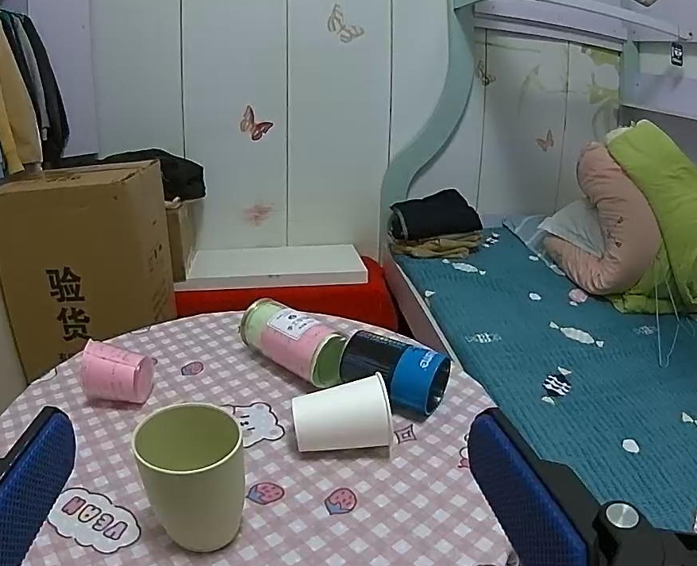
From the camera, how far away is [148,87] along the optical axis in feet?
5.33

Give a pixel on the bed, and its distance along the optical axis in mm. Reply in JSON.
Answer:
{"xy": [625, 361], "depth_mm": 1123}

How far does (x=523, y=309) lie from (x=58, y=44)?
1.83m

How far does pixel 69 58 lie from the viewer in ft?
4.77

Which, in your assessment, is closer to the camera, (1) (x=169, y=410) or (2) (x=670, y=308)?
(1) (x=169, y=410)

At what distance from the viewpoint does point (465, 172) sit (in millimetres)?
1953

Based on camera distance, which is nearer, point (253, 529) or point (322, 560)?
point (322, 560)

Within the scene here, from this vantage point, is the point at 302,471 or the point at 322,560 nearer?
the point at 322,560

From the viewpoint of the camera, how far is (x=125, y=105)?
1.63m

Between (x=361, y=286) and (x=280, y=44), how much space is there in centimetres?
93.6

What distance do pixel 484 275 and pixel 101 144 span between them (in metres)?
1.49

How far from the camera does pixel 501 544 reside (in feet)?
1.14

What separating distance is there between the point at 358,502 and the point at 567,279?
1458 mm

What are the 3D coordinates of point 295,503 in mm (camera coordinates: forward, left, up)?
(392, 40, -190)

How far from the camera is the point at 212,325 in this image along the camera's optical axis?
0.69 m

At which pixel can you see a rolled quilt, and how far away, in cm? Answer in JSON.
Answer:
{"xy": [665, 218], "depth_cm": 129.4}

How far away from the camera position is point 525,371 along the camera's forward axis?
3.611 feet

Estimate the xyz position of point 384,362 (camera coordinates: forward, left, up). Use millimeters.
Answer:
(510, -39, -82)

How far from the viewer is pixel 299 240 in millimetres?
1968
